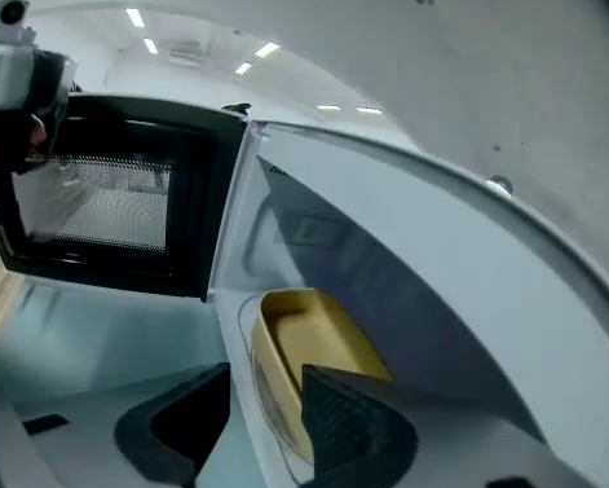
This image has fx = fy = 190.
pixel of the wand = wand not found
